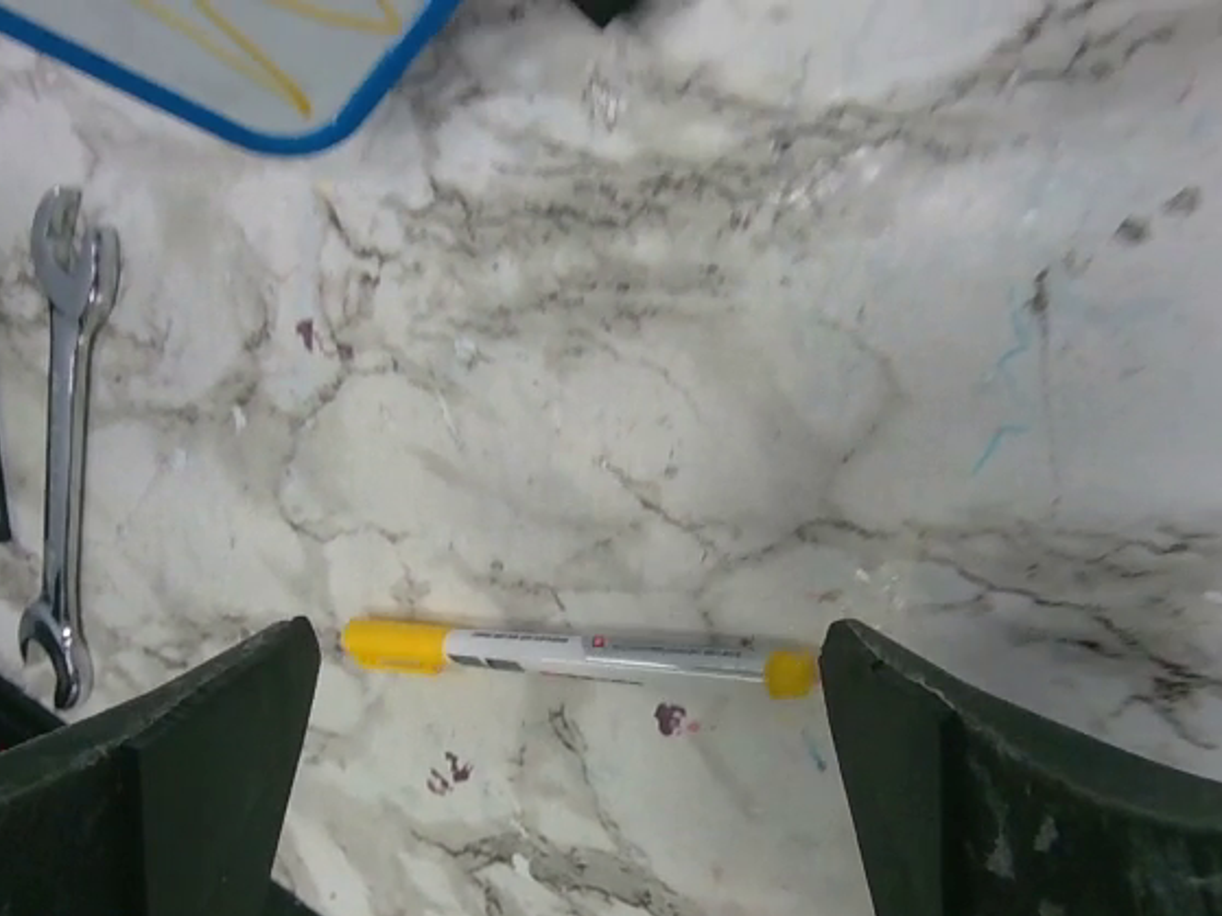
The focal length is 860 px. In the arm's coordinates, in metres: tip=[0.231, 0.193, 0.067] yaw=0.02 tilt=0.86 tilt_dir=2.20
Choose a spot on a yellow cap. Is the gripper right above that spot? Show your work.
Yellow cap: pixel (379, 643)
Where the gripper would land: (712, 575)
Error right in the picture ≈ -0.106 m
Error up in the picture ≈ -0.033 m
Picture right, in the arm's axes = (cos(yaw), sin(yaw)) = (cos(0.02), sin(0.02)) = (1.000, 0.020)
Picture up, in the arm's axes = (-sin(yaw), cos(yaw)) = (-0.020, 1.000)
Move = error right × picture right + error up × picture up = -0.106 × (1.000, 0.020) + (-0.033) × (-0.020, 1.000) = (-0.105, -0.035) m
Goal = tip + move = (0.231, 0.193) + (-0.105, -0.035) = (0.126, 0.158) m
Distance to move = √((-0.105)² + (-0.035)²) = 0.111 m
Lined up (within 0.02 m)? 0.111 ≥ 0.02, so no
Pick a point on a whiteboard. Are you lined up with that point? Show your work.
Whiteboard: pixel (272, 75)
Where the gripper would land: (712, 575)
Error right in the picture ≈ -0.086 m
Error up in the picture ≈ 0.110 m
Picture right, in the arm's axes = (cos(yaw), sin(yaw)) = (cos(0.02), sin(0.02)) = (1.000, 0.020)
Picture up, in the arm's axes = (-sin(yaw), cos(yaw)) = (-0.020, 1.000)
Move = error right × picture right + error up × picture up = -0.086 × (1.000, 0.020) + 0.110 × (-0.020, 1.000) = (-0.088, 0.108) m
Goal = tip + move = (0.231, 0.193) + (-0.088, 0.108) = (0.143, 0.301) m
Distance to move = √((-0.088)² + 0.108²) = 0.139 m
Lined up (within 0.02 m)? 0.139 ≥ 0.02, so no
